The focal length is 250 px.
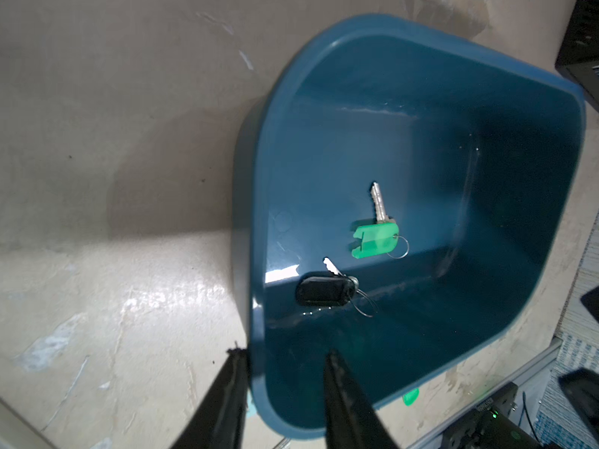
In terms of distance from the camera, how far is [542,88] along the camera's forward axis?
0.460ft

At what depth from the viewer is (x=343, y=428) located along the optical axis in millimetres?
74

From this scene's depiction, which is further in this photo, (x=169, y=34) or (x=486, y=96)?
(x=486, y=96)

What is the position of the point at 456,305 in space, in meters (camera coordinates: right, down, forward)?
(0.135, 0.065, 0.227)

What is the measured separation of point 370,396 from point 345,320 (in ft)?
0.171

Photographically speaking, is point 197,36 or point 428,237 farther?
point 428,237

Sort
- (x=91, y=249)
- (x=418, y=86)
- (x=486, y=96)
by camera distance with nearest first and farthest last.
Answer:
1. (x=91, y=249)
2. (x=418, y=86)
3. (x=486, y=96)

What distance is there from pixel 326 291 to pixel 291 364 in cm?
4.9

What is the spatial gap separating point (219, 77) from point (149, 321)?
11.9 cm

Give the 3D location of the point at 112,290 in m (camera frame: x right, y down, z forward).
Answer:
(-0.088, 0.029, 0.116)

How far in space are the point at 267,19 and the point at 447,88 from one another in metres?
0.099

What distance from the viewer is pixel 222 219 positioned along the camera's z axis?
0.438ft

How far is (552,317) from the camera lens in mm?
511

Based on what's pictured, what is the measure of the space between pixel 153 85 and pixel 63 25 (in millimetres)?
32

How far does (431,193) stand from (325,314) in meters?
0.126

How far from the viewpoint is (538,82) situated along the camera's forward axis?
5.25 inches

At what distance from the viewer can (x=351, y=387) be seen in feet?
0.249

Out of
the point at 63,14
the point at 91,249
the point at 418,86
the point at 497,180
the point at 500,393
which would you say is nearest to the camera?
the point at 63,14

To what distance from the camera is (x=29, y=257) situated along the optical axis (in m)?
0.098

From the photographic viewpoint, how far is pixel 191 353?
145mm

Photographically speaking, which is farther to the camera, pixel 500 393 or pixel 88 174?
pixel 500 393

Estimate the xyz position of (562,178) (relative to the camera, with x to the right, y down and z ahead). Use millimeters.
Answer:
(187, -31, 190)

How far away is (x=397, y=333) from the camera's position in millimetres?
192
